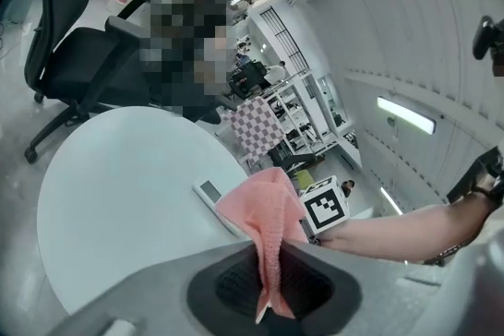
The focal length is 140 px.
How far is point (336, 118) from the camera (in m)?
3.611
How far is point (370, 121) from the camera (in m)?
3.258
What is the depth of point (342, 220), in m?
0.203
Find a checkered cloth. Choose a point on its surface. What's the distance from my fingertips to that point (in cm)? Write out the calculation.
Where the fingertips would meet: at (279, 236), depth ≈ 11.0 cm
Checkered cloth: at (258, 131), depth ≈ 179.1 cm
Ahead = object depth - fingertip depth = 179.1 - 11.0 = 168.1 cm
Right of the fingertips ≈ -15.3 cm
Down from the fingertips ≈ -59.4 cm
Total distance = √(ahead² + right² + down²) = √(168.1² + (-15.3)² + (-59.4)²) = 178.9 cm
